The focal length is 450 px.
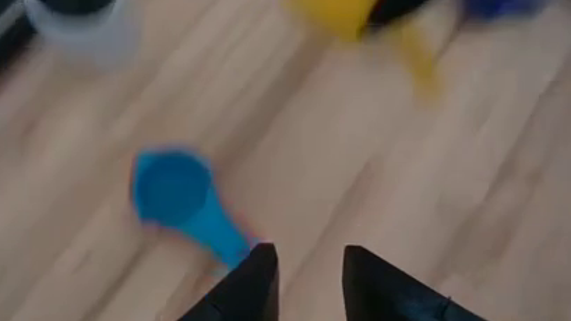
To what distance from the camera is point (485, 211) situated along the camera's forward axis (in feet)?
1.71

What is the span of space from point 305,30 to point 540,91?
30.8 centimetres

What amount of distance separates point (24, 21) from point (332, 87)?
350 millimetres

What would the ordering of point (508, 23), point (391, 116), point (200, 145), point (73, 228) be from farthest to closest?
point (508, 23), point (391, 116), point (200, 145), point (73, 228)

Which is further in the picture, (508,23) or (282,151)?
(508,23)

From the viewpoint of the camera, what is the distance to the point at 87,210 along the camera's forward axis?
0.46 m

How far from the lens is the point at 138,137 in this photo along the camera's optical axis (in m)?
0.49

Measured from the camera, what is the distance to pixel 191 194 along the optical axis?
1.398 ft

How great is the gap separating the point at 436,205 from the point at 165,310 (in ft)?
1.04

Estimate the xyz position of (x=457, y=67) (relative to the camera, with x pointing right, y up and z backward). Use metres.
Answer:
(0.213, 0.115, -0.574)

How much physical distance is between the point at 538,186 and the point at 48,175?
554 millimetres

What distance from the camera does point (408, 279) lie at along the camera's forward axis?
0.276ft

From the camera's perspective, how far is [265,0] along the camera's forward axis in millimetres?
563

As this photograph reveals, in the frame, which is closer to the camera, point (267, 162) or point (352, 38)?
point (352, 38)

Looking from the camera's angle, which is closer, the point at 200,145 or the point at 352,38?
the point at 352,38

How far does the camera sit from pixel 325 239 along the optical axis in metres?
0.48

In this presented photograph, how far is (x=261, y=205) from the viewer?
0.48 metres

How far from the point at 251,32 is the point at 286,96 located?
0.297 feet

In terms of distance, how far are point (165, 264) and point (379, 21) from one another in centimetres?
32.6

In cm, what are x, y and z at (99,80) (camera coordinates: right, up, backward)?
(-20.6, 8.9, -50.2)

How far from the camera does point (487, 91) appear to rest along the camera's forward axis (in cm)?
56.9

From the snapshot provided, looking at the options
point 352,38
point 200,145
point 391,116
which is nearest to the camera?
point 352,38

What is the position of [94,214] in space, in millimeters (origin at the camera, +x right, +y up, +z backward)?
(-197, -55, -457)
